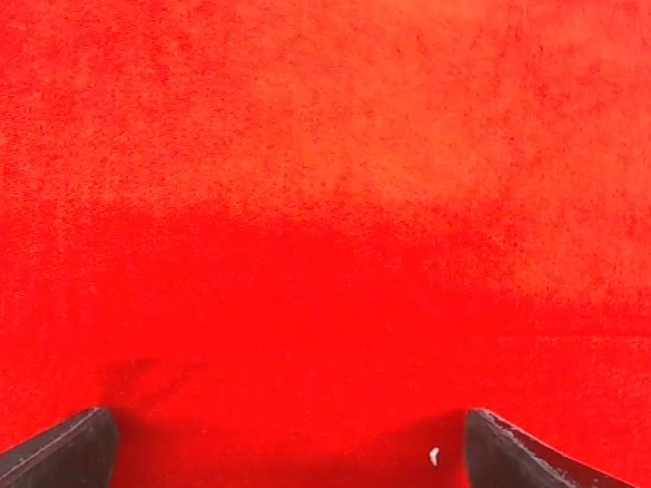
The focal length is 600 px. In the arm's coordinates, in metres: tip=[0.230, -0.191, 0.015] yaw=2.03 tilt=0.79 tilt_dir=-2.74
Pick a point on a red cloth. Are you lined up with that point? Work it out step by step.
Red cloth: pixel (284, 207)
Spot straight below the gripper: (286, 426)
Offset right in the picture ≈ -0.001 m
Offset up in the picture ≈ 0.053 m
Picture right, in the arm's axes = (cos(yaw), sin(yaw)) = (cos(2.03), sin(2.03)) = (-0.443, 0.896)
Picture up, in the arm's axes = (-sin(yaw), cos(yaw)) = (-0.896, -0.443)
Move = offset right * picture right + offset up * picture up = -0.001 * (-0.443, 0.896) + 0.053 * (-0.896, -0.443) = (-0.047, -0.024) m
New position = tip + move = (0.230, -0.191) + (-0.047, -0.024) = (0.183, -0.215) m
Distance to move = sqrt((-0.047)^2 + (-0.024)^2) = 0.053 m
Lined up (within 0.02 m)? 0.053 >= 0.02, so no
